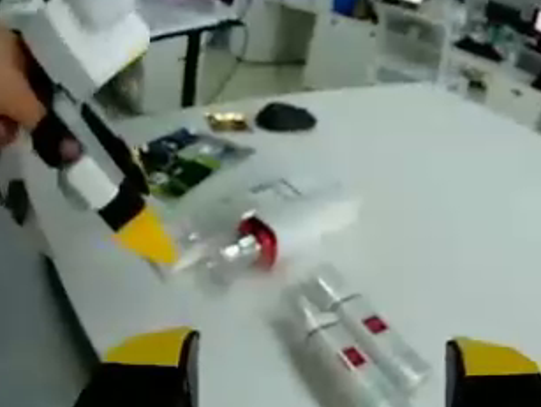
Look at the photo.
Camera distance of the point at (274, 27), in metres? Just the number. 3.399
The point at (171, 96) from the point at (143, 259), distance, in metres? Just the number. 1.957
How do the point at (171, 96) and the point at (289, 73) compare, which is closer to the camera? point at (171, 96)
